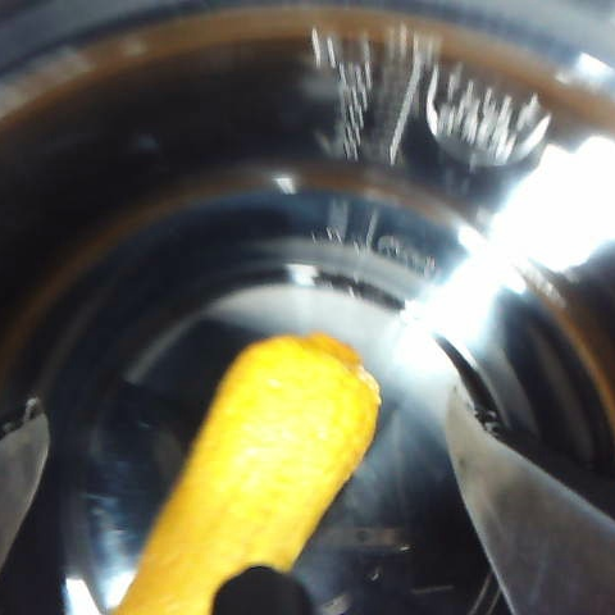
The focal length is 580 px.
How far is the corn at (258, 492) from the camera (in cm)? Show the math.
Actual size ≈ 3.6 cm
Endpoints: (188, 459), (317, 520)
Size in the image = √((317 − 188)² + (520 − 459)²) = 143 px
Distance from the camera = focal length × actual size ÷ size in the image = 580 × 3.6 ÷ 143 = 14.6 cm
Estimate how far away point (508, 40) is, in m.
0.127
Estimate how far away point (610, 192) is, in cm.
13.9
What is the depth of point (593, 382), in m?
0.157
